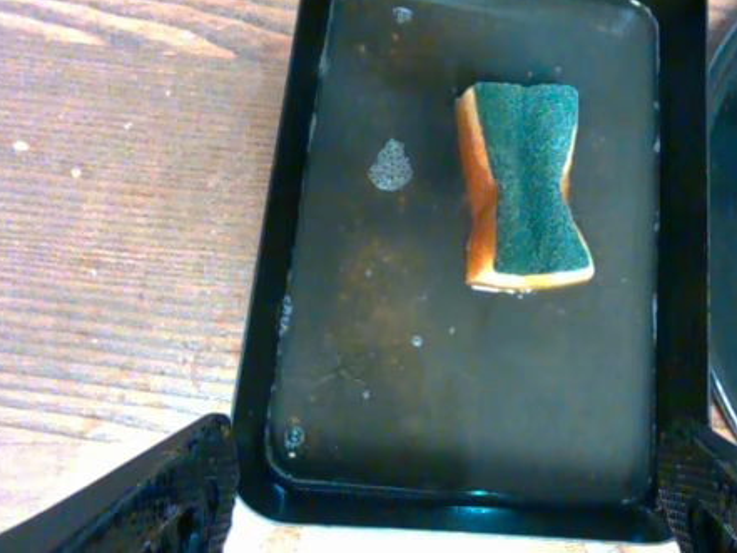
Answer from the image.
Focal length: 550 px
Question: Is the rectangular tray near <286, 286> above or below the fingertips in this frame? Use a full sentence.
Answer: In the frame, the rectangular tray near <286, 286> is above the fingertips.

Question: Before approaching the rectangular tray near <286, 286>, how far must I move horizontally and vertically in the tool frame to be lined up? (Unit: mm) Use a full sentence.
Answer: To line the gripper up with the rectangular tray near <286, 286> in its own frame, it should move 71mm to the left and 46mm down.

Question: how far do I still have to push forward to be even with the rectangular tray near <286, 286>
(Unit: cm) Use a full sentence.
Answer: Projected onto the approach axis, the distance from the fingertips to the rectangular tray near <286, 286> comes to 13.8cm.

